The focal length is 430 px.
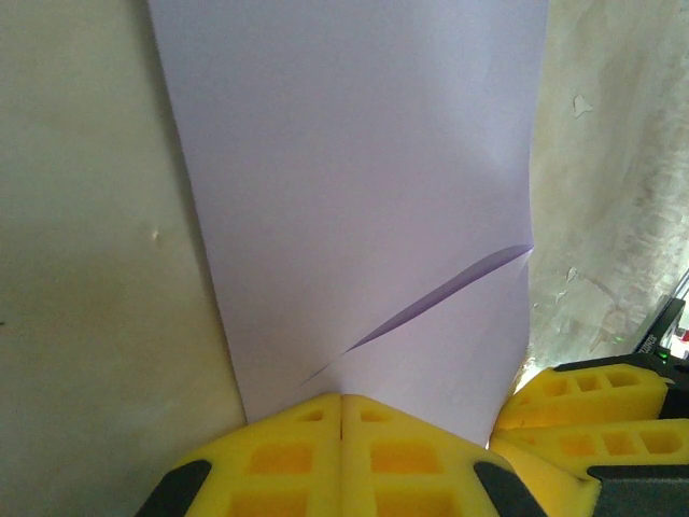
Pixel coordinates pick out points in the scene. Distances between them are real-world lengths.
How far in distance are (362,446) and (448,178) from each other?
60 millimetres

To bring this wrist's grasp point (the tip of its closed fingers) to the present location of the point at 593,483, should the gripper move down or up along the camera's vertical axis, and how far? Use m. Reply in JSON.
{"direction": "down", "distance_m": 0.030}

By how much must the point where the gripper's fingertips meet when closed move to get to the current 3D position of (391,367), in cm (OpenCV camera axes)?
(1.2, -0.8, 1.0)

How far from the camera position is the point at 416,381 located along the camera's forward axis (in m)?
0.114

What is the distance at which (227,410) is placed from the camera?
7.4 cm

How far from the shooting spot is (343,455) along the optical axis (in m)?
0.067

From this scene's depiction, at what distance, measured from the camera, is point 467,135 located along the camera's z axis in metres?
0.097

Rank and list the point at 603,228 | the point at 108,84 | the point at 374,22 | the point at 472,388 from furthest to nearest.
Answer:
the point at 603,228 → the point at 472,388 → the point at 374,22 → the point at 108,84

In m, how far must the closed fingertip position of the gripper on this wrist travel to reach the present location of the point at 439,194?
0.054

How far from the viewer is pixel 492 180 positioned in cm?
11.0

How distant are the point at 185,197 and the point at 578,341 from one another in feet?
0.722

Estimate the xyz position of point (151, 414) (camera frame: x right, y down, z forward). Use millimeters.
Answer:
(-28, 23, 64)

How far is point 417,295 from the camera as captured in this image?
0.102m

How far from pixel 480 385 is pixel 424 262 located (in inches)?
2.65

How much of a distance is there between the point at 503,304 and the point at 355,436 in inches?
3.29

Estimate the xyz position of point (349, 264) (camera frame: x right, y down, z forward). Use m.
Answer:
(0.002, 0.000, 0.083)

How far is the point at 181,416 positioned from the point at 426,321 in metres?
0.064

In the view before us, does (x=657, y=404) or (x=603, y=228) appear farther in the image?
(x=603, y=228)

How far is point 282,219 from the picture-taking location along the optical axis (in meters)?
0.069

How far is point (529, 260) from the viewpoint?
142 millimetres

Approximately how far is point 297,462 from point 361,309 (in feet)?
0.105

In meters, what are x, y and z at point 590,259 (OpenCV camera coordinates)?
(0.113, -0.001, 0.188)

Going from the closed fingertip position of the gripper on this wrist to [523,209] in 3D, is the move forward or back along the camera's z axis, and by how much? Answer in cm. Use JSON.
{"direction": "forward", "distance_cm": 3.3}

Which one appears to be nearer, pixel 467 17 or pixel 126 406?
pixel 126 406

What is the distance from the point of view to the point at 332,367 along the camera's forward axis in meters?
0.089

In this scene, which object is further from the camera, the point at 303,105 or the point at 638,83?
the point at 638,83

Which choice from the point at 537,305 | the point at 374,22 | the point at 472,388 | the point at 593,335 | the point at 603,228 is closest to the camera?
the point at 374,22
